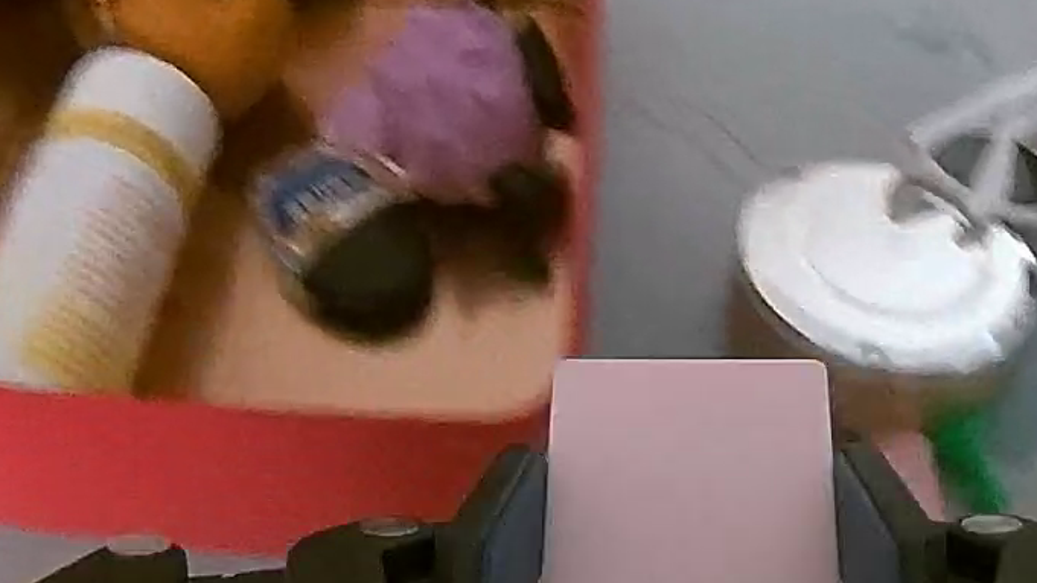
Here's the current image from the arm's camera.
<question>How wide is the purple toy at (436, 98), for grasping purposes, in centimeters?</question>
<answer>Close to 4.9 cm.</answer>
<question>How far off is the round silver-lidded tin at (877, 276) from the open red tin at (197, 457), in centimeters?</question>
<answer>About 15.7 cm apart.</answer>
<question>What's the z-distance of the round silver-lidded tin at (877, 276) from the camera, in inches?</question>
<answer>I'd estimate 10.5 in.</answer>
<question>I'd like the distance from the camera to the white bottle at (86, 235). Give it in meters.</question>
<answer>The depth is 0.231 m.</answer>
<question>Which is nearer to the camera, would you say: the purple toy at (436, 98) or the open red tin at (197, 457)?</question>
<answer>The open red tin is closest.</answer>
